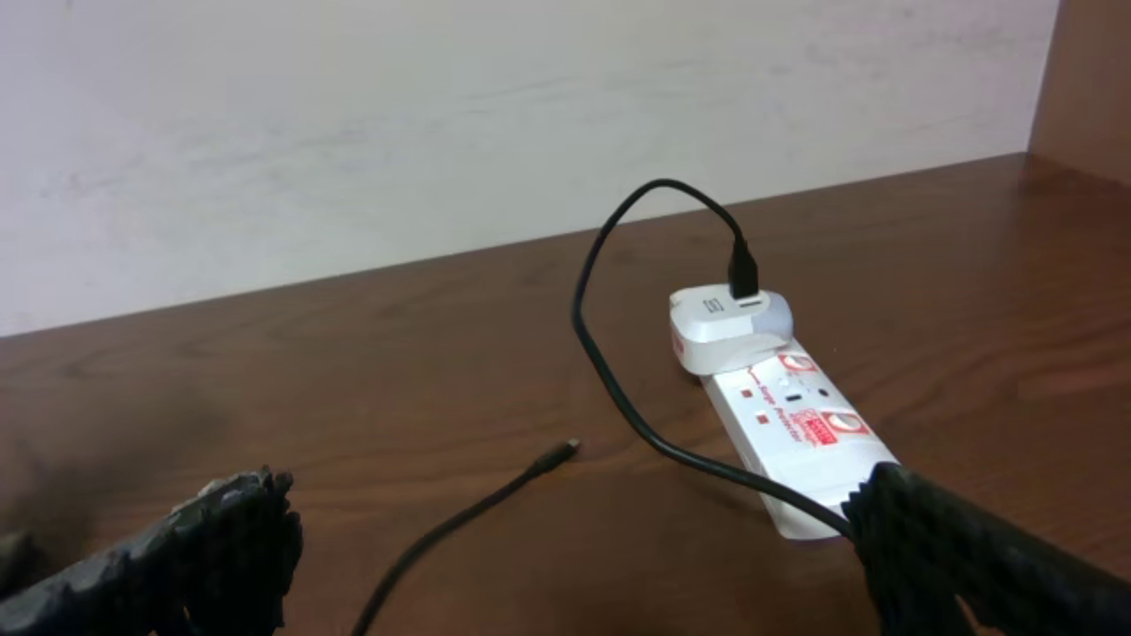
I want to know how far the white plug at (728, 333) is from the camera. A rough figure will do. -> 33 cm
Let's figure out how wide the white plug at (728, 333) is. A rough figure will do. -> 7 cm
